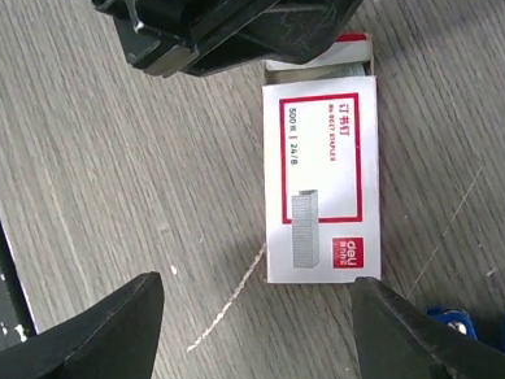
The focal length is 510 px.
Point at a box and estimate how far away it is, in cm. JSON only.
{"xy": [320, 103], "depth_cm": 17.1}
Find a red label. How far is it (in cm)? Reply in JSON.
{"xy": [349, 252], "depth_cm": 16.9}
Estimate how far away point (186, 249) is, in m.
0.195
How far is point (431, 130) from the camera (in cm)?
17.3
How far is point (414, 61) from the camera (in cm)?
17.5
